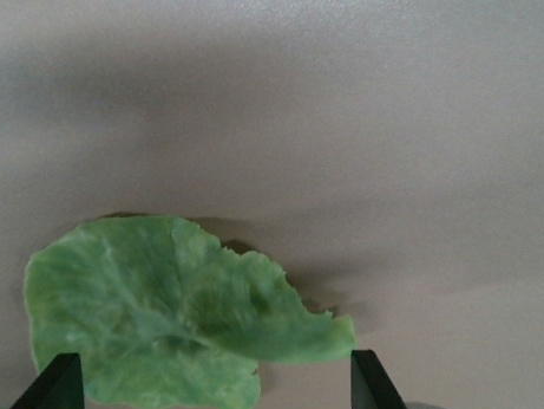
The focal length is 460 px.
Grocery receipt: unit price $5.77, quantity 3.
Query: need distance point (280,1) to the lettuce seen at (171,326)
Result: Approximately 14.3 centimetres
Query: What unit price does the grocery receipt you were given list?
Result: $5.77
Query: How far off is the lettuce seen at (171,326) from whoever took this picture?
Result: Approximately 20.4 centimetres
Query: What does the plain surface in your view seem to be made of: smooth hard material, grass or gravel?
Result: Smooth hard material
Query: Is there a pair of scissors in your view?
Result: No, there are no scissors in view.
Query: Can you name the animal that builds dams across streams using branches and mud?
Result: The beaver
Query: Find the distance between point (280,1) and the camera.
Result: Approximately 16.1 centimetres
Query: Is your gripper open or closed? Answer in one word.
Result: Open
